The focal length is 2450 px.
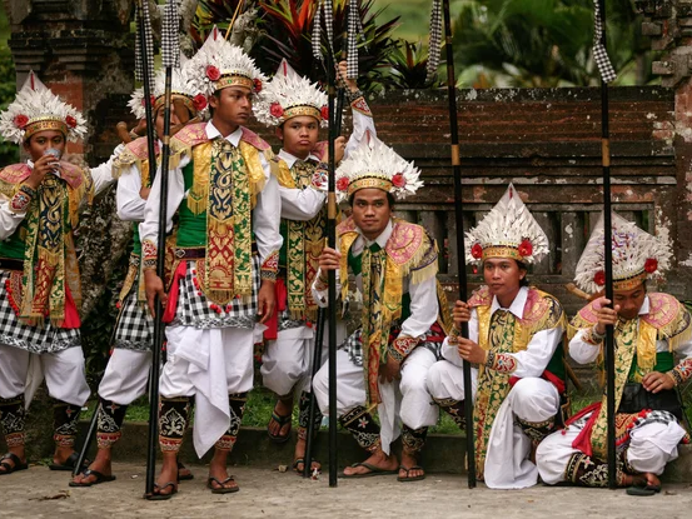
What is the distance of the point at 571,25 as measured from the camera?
3680 centimetres

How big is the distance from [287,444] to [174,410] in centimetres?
179

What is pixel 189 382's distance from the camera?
12814 mm

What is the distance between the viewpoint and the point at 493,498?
12571 millimetres

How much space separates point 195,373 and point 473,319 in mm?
1748

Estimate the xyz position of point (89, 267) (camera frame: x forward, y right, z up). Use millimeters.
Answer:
(16429, -1721, -50)

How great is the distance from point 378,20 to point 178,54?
43249 millimetres

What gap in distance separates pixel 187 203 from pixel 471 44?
27.4 m

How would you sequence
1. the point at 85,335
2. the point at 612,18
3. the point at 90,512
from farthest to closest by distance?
1. the point at 612,18
2. the point at 85,335
3. the point at 90,512

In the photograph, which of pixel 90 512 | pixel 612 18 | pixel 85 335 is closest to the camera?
pixel 90 512

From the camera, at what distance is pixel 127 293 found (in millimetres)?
13793

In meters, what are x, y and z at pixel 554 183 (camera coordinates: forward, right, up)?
(17.22, 1.47, 0.54)

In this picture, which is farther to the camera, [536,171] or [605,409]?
[536,171]

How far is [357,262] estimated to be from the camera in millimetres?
14000

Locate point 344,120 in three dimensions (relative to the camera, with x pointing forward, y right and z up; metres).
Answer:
(18.02, -0.01, 1.02)

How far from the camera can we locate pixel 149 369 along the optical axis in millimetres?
13841

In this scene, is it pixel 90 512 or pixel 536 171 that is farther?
pixel 536 171

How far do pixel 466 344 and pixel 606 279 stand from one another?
898 millimetres

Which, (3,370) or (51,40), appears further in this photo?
(51,40)

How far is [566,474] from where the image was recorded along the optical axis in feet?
42.5

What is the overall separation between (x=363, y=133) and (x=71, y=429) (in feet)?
8.05

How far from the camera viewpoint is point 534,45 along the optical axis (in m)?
39.5

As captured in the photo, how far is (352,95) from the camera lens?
48.7ft
